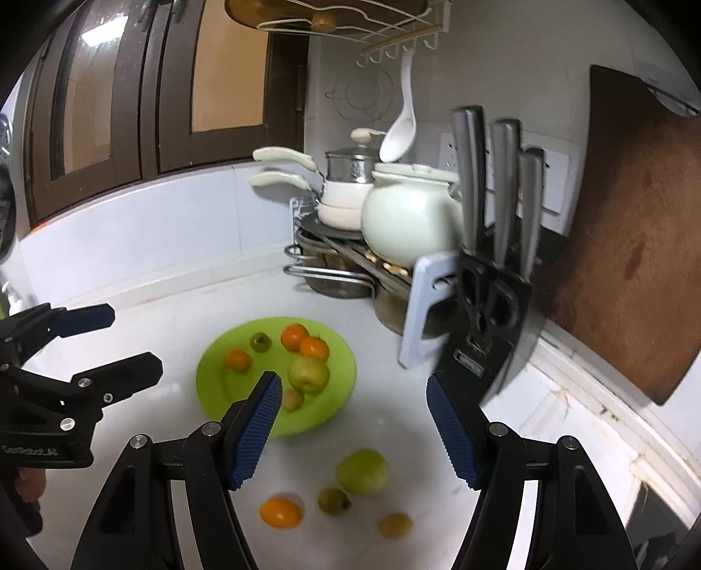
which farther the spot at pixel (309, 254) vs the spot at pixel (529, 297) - The spot at pixel (309, 254).
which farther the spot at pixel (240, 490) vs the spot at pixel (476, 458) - The spot at pixel (240, 490).
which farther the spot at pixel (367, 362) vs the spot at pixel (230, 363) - The spot at pixel (367, 362).
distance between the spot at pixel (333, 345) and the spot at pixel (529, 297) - 27.1 centimeters.
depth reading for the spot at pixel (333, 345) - 38.8 centimeters.
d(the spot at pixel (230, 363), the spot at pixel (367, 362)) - 19.6 centimeters.
